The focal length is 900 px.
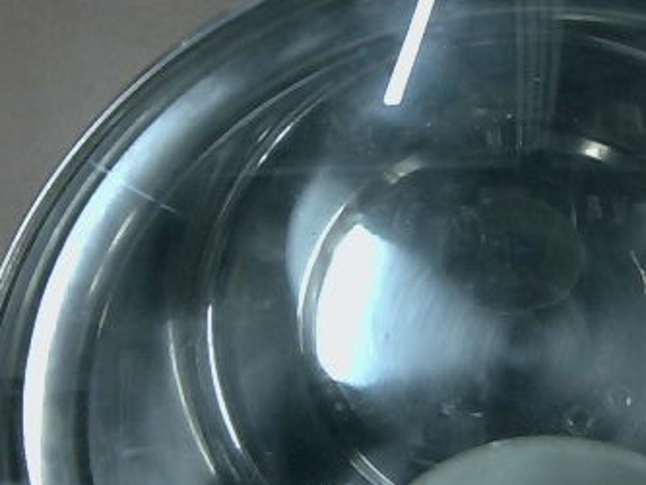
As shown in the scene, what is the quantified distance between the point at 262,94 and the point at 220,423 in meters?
0.121

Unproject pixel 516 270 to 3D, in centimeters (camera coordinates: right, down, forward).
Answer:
(6.0, 0.9, 27.3)

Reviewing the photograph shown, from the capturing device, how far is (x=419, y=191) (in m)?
0.269

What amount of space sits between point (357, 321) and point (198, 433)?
58mm

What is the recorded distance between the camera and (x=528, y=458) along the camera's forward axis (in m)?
0.146

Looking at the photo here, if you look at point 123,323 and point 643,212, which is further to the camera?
point 643,212

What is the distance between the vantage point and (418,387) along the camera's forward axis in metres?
0.288

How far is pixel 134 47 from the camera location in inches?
12.17

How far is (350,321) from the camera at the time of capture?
0.285m

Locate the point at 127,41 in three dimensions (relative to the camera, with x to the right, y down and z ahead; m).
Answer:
(-0.065, -0.068, 0.309)

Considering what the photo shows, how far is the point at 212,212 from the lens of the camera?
23.9 cm

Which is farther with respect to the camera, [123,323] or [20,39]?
[20,39]

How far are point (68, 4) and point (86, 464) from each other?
16.1cm

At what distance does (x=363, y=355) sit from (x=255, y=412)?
0.123ft

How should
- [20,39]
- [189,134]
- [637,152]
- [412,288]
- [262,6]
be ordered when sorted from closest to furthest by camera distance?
[262,6] < [189,134] < [637,152] < [412,288] < [20,39]

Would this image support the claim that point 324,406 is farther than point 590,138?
Yes

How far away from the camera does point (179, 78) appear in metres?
0.173

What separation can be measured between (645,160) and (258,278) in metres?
0.119

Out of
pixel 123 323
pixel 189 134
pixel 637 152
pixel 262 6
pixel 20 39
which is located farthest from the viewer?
pixel 20 39

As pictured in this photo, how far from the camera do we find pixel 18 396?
7.99 inches

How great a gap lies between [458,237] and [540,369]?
50 millimetres

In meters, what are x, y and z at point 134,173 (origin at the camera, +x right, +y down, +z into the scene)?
(-0.038, -0.014, 0.187)

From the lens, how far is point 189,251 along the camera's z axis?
9.44 inches
